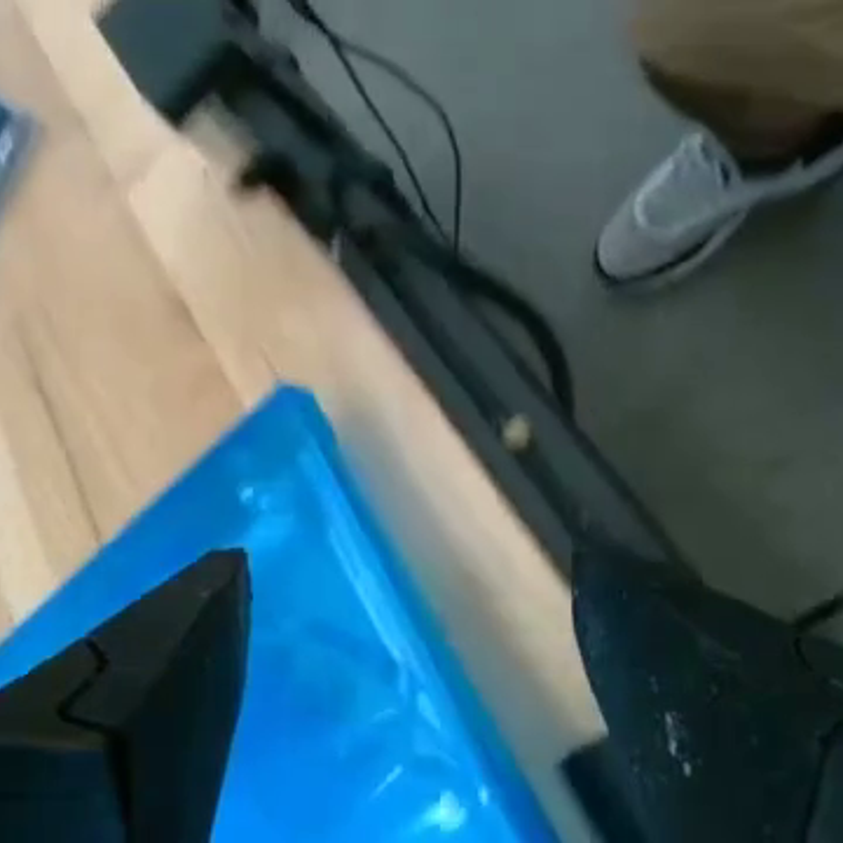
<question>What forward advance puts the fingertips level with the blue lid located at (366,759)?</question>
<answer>21 mm.</answer>
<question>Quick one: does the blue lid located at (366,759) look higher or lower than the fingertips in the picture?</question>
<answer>Lower.</answer>
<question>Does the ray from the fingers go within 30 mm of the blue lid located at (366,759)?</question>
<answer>No.</answer>
